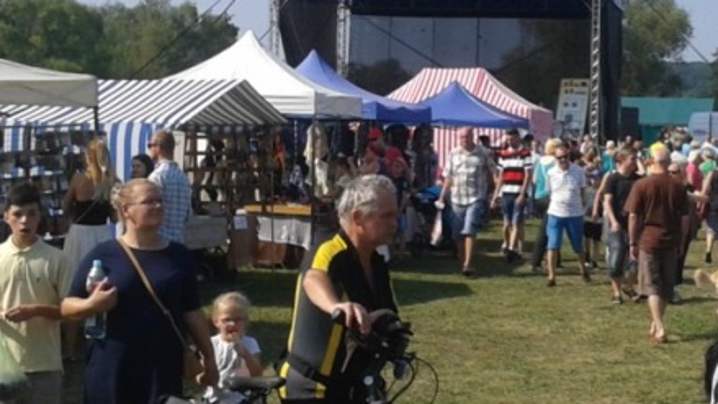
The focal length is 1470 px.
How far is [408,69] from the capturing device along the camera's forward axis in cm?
3374

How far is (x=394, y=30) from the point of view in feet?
111

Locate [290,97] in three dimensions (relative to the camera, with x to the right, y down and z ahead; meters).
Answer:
(-0.90, -1.38, 19.63)

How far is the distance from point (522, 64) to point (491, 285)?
17.6 m

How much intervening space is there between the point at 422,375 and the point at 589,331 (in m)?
2.93

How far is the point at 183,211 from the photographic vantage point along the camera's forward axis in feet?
44.2

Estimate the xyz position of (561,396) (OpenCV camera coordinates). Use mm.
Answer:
(1429, 1376, 10331)

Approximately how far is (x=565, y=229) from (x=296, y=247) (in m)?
3.22

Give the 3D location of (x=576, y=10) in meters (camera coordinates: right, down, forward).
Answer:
(4.90, -4.33, 33.02)

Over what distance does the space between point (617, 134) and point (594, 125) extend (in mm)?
3990

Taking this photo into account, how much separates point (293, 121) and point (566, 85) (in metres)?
14.9

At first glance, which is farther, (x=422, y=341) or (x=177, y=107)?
(x=177, y=107)

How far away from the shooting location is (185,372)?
6.07m

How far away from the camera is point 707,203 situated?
19.5m

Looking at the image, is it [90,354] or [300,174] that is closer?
[90,354]

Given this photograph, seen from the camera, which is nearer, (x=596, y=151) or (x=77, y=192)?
(x=77, y=192)

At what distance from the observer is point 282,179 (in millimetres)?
20789

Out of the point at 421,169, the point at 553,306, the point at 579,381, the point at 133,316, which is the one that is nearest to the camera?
the point at 133,316

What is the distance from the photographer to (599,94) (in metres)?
33.1

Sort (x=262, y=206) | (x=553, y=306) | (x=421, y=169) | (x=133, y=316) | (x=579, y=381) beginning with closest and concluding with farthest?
1. (x=133, y=316)
2. (x=579, y=381)
3. (x=553, y=306)
4. (x=262, y=206)
5. (x=421, y=169)

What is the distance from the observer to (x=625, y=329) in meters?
13.6

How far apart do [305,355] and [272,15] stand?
1119 inches

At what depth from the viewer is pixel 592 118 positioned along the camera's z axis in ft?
109
